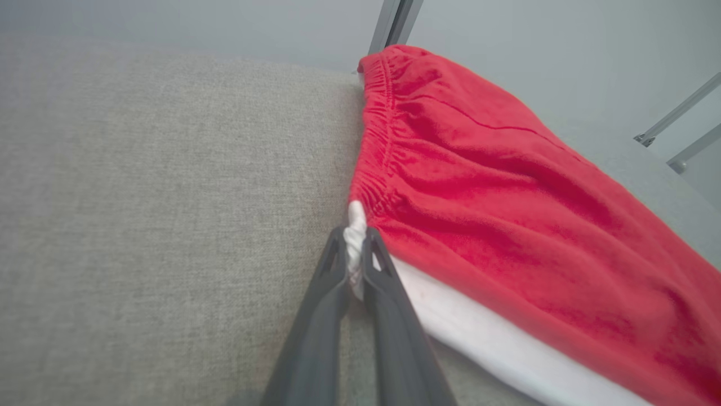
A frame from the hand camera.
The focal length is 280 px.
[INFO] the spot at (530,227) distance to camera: 13 centimeters
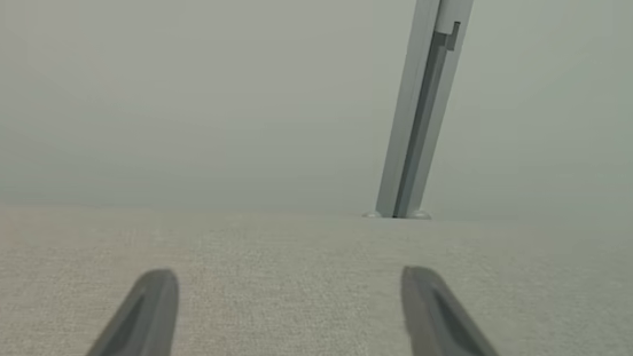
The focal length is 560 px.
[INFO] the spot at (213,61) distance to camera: 68 centimeters
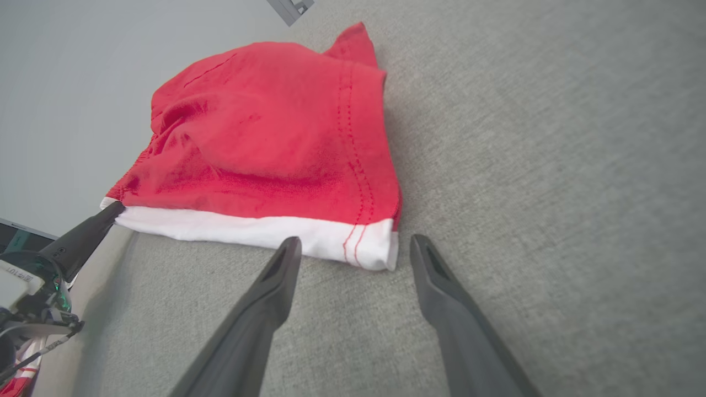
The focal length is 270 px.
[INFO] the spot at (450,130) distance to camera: 10 centimeters
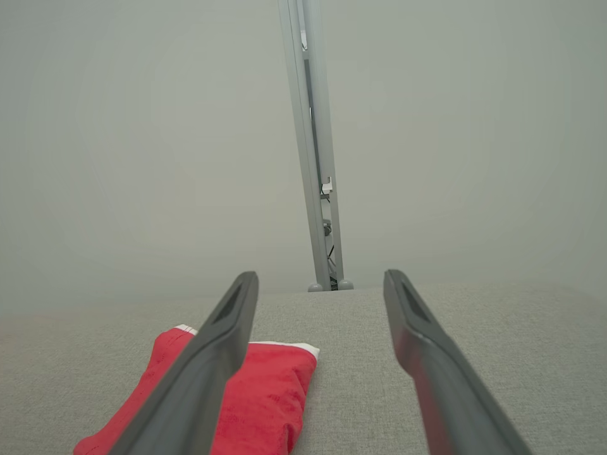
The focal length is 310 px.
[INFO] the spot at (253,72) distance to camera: 65 centimeters
